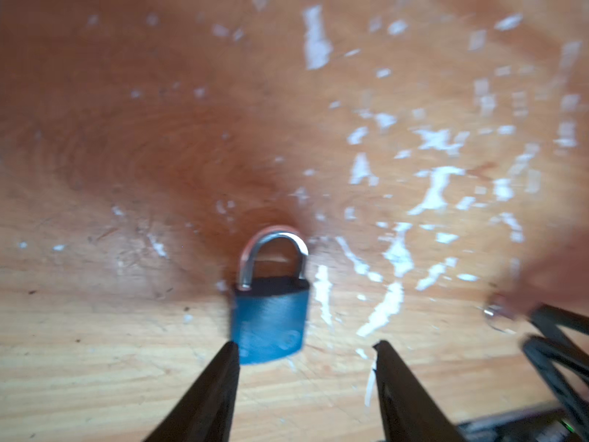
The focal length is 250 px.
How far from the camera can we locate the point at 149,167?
0.310 ft

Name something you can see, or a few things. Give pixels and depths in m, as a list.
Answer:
- blue padlock (271, 325): 0.115 m

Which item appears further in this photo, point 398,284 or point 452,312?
point 452,312

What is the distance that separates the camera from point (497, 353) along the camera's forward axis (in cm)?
20.8

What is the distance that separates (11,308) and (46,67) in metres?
0.082

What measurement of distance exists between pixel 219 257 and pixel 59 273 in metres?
0.057

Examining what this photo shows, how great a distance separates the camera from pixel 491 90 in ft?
0.409

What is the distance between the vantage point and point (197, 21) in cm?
8.4

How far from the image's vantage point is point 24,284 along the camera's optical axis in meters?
0.096

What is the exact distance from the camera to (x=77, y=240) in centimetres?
9.6

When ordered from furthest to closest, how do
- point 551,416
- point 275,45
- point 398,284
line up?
point 551,416 → point 398,284 → point 275,45

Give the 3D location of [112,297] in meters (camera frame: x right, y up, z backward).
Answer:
(-0.075, -0.029, -0.106)

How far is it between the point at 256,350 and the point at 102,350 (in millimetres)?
66

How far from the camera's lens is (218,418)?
0.081 meters

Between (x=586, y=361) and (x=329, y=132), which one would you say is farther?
(x=586, y=361)

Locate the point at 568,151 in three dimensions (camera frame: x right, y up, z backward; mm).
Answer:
(183, 44, -156)

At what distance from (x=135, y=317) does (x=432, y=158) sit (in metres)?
0.159

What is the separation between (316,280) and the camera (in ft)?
0.432
